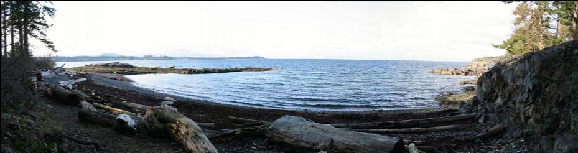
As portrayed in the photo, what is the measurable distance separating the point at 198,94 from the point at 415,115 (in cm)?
1993

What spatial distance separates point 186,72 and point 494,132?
197 ft

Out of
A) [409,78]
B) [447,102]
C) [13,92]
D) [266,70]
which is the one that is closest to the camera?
[13,92]

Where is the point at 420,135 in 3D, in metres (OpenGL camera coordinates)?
(4.99, -2.26, -10.85)

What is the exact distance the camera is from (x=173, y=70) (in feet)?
221

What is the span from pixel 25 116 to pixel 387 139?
9.53 metres

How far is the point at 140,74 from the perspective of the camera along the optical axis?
55.4 meters

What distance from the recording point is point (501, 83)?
12.5m

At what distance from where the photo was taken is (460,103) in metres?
16.1

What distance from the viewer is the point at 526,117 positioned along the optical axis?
918 centimetres

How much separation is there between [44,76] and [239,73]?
45.1 meters

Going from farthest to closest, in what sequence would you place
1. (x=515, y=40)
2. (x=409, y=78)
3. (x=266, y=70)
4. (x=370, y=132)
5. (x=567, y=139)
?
(x=266, y=70) → (x=409, y=78) → (x=515, y=40) → (x=370, y=132) → (x=567, y=139)

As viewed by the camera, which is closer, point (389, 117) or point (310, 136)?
point (310, 136)

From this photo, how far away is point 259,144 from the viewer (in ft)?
30.4

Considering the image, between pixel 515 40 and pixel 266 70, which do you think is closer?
pixel 515 40

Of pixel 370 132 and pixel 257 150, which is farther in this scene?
pixel 370 132

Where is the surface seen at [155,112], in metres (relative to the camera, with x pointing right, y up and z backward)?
(-4.11, -1.12, -8.78)

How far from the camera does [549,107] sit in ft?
27.2

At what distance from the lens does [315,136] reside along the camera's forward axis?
8273mm

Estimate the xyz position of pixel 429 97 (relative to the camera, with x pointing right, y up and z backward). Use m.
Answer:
(13.35, -1.98, -27.11)

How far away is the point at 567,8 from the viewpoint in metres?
25.2

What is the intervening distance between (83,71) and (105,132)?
2010 inches

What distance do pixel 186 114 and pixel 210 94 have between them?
14255 mm
